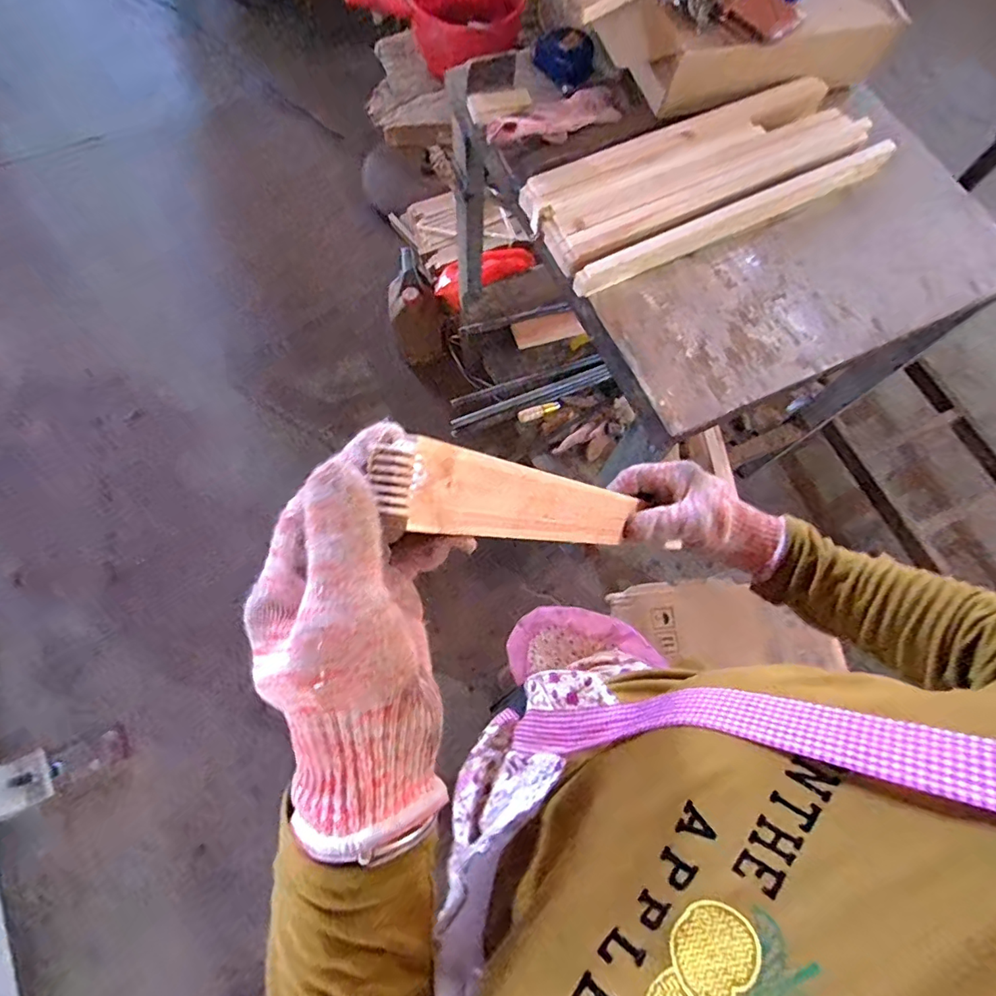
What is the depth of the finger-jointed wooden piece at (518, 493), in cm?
29.6
